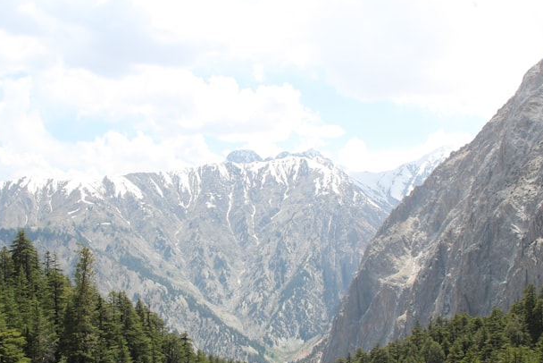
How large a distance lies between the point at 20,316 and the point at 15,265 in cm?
2264

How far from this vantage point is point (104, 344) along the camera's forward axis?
49229mm

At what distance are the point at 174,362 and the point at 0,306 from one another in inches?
1200

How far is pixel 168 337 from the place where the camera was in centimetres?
7572

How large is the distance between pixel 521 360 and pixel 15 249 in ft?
214

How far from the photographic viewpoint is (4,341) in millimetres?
34198

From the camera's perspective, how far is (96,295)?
2111 inches

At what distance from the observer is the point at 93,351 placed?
47147 millimetres

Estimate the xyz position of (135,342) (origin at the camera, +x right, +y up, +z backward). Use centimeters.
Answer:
(-1642, -1944, -6108)

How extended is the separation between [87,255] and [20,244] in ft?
92.0

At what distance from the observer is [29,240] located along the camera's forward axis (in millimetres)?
72751

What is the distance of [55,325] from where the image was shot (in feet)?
162

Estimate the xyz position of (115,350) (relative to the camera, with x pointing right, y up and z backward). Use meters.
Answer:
(-15.51, -16.76, -50.33)

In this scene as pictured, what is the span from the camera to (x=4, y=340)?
3463 centimetres

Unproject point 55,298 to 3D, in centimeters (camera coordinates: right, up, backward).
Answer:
(-2238, -1211, -5261)

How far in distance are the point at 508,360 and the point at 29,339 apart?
175ft

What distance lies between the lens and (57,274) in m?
56.3
